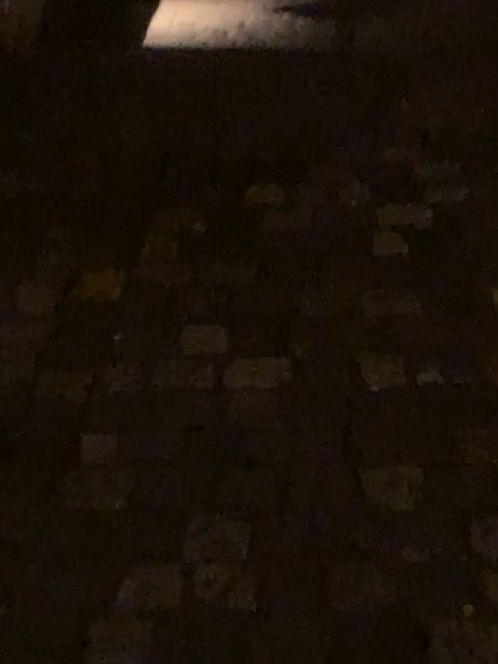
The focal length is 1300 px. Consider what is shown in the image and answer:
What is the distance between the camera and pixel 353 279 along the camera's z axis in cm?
235

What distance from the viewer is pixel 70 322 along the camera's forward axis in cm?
224

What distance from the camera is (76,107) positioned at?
3.02m

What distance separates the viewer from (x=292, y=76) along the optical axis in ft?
10.3

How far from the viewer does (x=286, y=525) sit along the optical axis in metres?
1.80

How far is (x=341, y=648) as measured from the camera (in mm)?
1622

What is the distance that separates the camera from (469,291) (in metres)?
2.31

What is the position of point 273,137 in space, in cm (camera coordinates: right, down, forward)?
(5, -43, 285)

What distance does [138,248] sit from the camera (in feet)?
8.02

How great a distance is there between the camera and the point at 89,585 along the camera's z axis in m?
1.71
